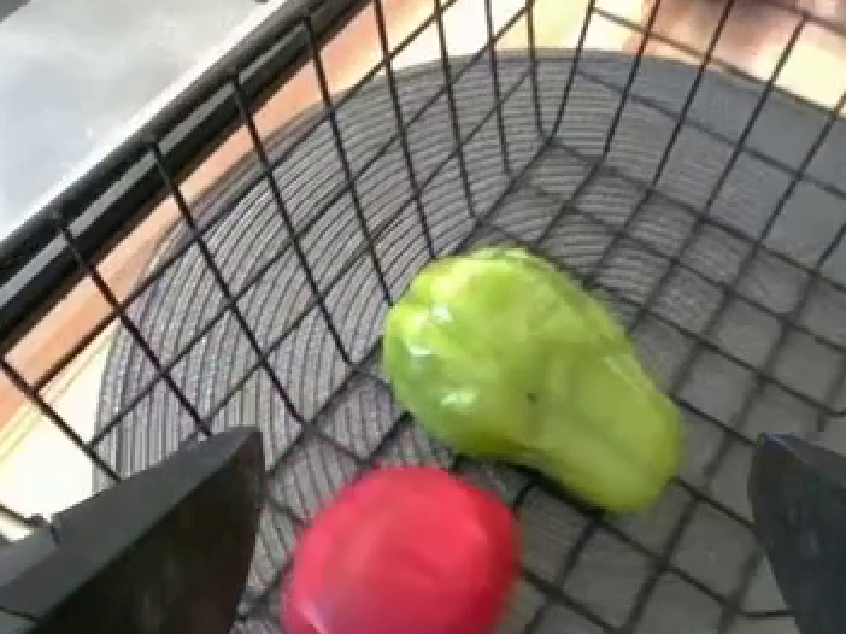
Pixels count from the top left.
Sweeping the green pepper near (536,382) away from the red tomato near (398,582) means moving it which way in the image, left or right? Right.
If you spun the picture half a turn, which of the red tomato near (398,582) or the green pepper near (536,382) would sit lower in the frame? The green pepper.
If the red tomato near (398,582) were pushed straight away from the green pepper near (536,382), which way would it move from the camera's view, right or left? Left.
